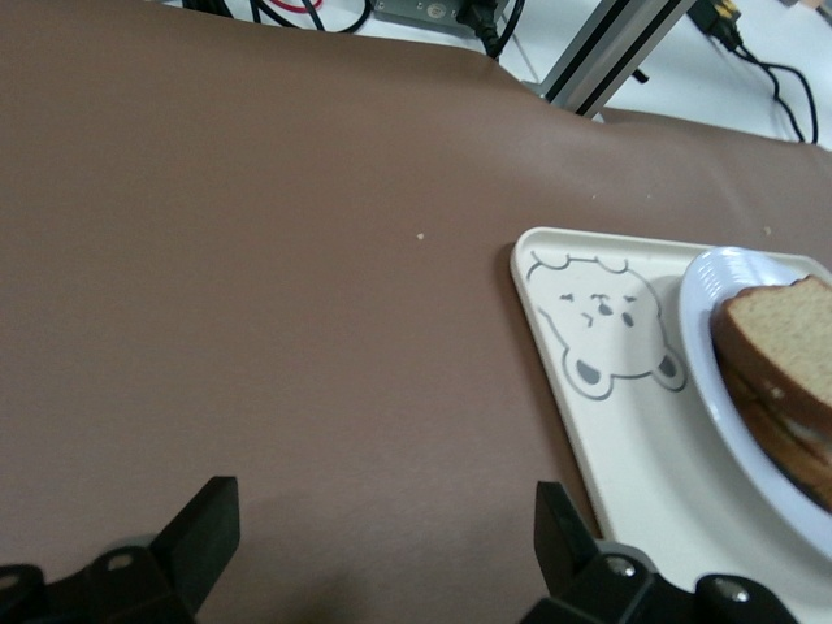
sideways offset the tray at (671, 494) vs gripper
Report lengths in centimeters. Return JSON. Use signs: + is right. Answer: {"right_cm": 14.8}
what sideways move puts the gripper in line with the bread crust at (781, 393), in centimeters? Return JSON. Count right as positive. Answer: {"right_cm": 20.3}
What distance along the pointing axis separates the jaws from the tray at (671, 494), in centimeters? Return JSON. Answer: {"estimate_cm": 10.7}
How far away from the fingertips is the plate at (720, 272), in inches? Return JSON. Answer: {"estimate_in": 11.6}
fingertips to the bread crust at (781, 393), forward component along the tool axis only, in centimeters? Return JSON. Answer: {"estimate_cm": 10.4}
